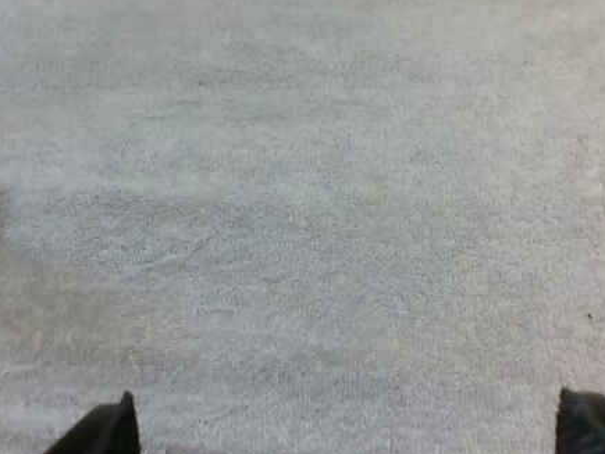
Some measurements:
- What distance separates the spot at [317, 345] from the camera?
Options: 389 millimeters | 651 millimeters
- 389 millimeters
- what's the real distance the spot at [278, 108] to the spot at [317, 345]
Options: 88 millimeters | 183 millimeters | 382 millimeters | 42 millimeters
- 183 millimeters
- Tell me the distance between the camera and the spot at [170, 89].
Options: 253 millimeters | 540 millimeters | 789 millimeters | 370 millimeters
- 540 millimeters
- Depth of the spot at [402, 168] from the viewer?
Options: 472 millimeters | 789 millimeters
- 472 millimeters
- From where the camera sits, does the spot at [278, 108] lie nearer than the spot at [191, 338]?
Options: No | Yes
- No
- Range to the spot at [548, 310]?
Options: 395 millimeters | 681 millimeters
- 395 millimeters
